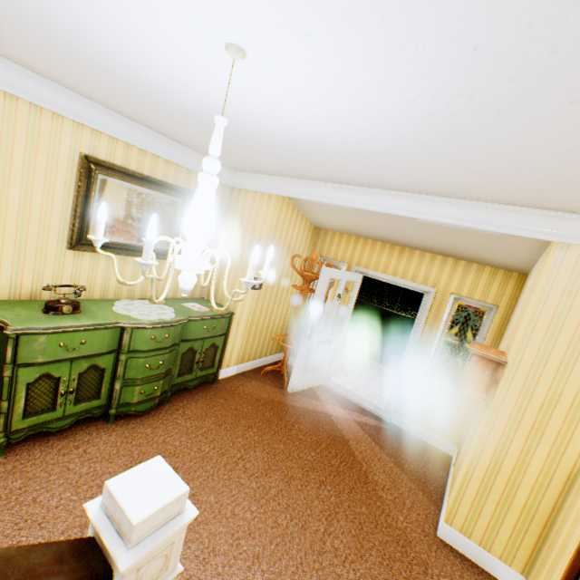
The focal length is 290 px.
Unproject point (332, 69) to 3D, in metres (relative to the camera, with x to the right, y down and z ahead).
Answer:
(0.19, -0.99, 1.30)

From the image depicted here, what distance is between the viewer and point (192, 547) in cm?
221

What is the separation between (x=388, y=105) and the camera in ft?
4.82

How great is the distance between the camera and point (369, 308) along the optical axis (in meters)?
17.7

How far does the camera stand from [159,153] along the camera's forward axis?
11.5 ft

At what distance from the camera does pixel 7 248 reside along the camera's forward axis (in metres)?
2.71

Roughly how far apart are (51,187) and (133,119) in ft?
3.48

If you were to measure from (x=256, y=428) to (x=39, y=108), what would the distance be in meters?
4.03

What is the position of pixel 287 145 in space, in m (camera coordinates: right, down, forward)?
(-0.02, -1.25, 2.51)

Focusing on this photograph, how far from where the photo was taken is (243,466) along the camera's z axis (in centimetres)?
310

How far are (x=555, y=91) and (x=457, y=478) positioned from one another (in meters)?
3.43

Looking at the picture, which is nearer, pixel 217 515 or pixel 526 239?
pixel 217 515

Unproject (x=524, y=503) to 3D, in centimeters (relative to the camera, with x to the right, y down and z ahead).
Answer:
(204, 186, 253)

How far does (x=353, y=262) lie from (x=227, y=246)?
224cm

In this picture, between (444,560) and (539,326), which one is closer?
(539,326)

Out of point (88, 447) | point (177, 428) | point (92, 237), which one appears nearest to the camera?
point (92, 237)

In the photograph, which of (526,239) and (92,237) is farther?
(526,239)

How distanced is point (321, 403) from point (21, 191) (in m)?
4.59

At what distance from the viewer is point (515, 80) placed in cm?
107

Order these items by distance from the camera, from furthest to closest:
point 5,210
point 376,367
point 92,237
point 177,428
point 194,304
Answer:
1. point 376,367
2. point 194,304
3. point 177,428
4. point 5,210
5. point 92,237

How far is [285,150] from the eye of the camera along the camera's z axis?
2680 mm

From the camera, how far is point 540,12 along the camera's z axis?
803mm

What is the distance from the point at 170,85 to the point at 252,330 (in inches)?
146
